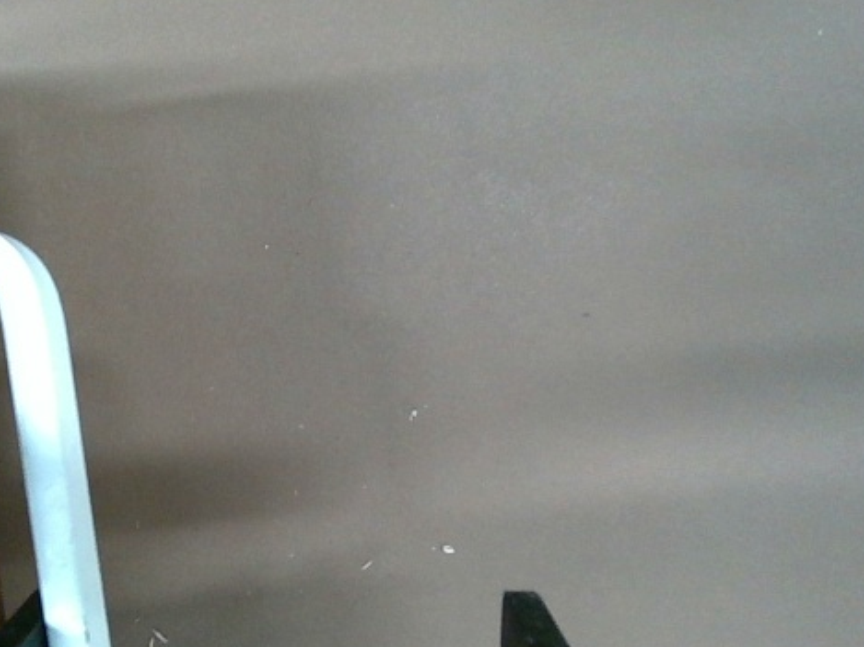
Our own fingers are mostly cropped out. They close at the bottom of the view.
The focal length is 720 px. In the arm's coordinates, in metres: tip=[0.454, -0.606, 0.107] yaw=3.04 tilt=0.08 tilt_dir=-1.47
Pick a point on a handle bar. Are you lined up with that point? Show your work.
Handle bar: at (45, 467)
Spot straight below the gripper: (316, 519)
Offset right in the image ~ -0.039 m
Offset up in the image ~ 0.045 m
Image right, in the arm's axes = (cos(yaw), sin(yaw)) = (cos(3.04), sin(3.04)) = (-0.995, 0.101)
Image up, in the arm's axes = (-sin(yaw), cos(yaw)) = (-0.101, -0.995)
Move = offset right * image right + offset up * image up = -0.039 * (-0.995, 0.101) + 0.045 * (-0.101, -0.995) = (0.034, -0.049) m
Target = tip + move = (0.454, -0.606) + (0.034, -0.049) = (0.488, -0.655) m
Length of the move = sqrt(0.034**2 + (-0.049)**2) = 0.060 m
Lined up (within 0.02 m)? 0.060 >= 0.02, so no
